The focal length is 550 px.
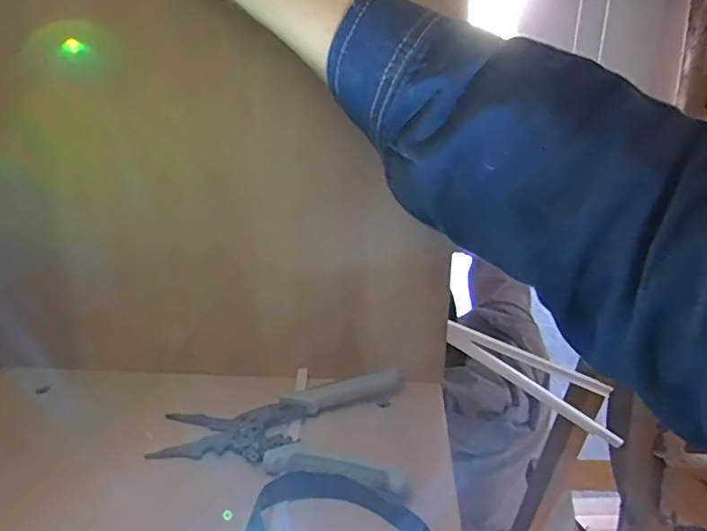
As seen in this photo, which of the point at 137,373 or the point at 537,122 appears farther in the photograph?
the point at 137,373

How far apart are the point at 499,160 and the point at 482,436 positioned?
2.405ft

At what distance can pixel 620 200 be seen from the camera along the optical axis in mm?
257

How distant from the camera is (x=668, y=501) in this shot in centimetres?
44.2

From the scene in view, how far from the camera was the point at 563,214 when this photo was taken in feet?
0.885

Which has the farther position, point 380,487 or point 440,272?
point 440,272

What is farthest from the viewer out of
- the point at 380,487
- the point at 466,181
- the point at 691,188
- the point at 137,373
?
the point at 137,373

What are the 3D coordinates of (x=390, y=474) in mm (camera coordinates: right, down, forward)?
(24, 135, 360)

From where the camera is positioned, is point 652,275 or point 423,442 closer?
point 652,275

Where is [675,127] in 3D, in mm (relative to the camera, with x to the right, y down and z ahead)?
(155, -66, 261)

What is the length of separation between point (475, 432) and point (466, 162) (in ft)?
2.377

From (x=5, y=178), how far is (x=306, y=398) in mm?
296

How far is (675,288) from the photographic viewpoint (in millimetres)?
241

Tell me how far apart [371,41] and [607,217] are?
0.494 feet

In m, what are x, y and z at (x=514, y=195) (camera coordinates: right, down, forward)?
(0.082, -0.036, 0.278)

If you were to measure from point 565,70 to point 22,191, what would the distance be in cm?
41.4

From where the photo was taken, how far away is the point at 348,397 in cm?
44.6

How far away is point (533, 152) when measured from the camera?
270 millimetres

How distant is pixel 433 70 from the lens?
286 mm

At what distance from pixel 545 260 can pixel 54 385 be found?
16.39 inches

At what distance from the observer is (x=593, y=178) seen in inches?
10.29

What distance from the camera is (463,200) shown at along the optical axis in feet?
0.962

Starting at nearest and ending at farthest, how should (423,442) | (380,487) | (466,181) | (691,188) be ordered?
(691,188) < (466,181) < (380,487) < (423,442)
